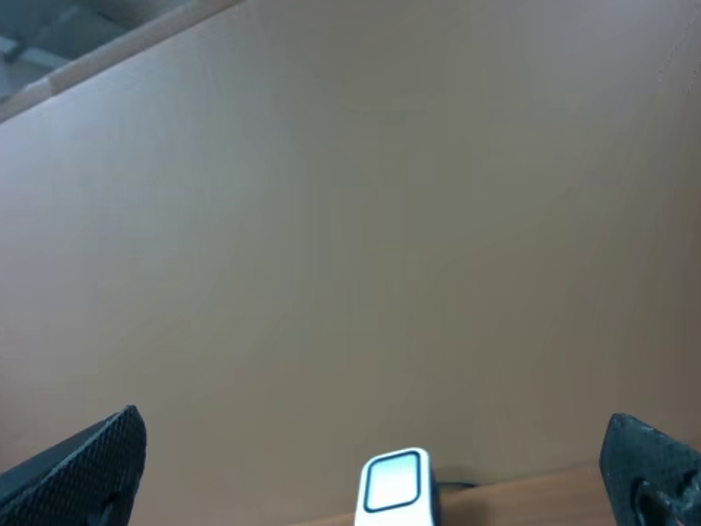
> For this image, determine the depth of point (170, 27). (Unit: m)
0.713 metres.
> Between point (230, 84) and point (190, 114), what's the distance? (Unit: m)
0.077 metres.
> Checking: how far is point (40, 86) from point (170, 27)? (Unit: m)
0.259 metres.
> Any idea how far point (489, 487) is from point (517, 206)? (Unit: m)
0.372 metres.
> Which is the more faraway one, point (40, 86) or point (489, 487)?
Point (40, 86).
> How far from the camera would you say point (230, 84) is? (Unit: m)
0.690 metres.
